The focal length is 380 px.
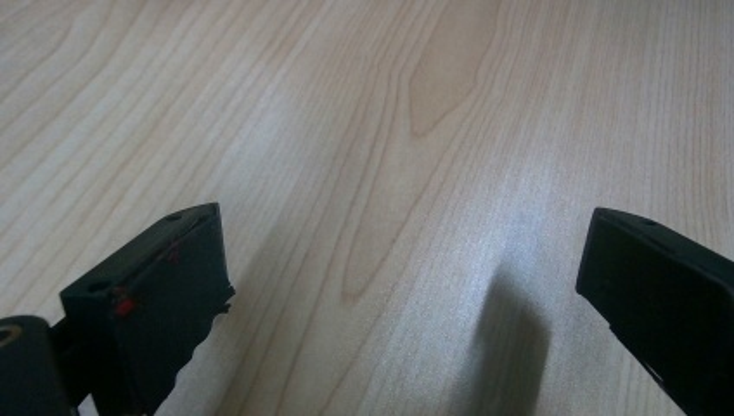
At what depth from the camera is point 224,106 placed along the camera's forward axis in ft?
0.42

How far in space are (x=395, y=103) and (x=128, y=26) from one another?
0.336 feet

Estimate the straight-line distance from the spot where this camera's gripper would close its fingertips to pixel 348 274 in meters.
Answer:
0.02

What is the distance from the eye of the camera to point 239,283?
0.10 meters

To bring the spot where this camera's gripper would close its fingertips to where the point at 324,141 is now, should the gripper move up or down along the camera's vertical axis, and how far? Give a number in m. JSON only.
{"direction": "up", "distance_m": 0.030}

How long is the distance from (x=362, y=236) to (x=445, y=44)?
0.285ft

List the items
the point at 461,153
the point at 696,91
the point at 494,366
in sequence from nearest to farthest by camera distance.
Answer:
the point at 494,366
the point at 461,153
the point at 696,91

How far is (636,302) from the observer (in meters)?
0.07

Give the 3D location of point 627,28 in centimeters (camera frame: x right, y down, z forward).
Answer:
(11.2, -7.7, 16.0)

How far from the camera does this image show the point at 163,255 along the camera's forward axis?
63mm

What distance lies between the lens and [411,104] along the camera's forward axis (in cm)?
13.4

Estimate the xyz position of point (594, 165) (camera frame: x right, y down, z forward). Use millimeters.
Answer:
(79, -15, 130)

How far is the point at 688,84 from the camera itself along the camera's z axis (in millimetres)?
149

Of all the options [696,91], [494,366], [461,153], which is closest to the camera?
[494,366]

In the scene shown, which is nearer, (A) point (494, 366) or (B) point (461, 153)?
(A) point (494, 366)

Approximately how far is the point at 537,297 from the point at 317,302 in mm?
64

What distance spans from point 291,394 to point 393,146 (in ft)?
0.26

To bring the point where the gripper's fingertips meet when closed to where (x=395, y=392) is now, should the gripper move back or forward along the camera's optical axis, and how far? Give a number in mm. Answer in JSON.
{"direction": "back", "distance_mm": 17}

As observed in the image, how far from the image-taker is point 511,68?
14.5cm

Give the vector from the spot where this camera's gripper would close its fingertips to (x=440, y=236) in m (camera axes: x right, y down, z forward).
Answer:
(0.013, 0.001, 0.001)

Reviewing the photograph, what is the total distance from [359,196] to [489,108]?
0.06 m

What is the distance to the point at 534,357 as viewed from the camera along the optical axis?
0.10 m

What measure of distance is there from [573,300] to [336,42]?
12.0cm

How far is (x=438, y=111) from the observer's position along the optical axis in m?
0.13

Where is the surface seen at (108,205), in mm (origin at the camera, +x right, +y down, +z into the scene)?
(-76, -1, 110)

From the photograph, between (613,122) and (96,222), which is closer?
(96,222)

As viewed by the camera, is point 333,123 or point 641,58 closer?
point 333,123
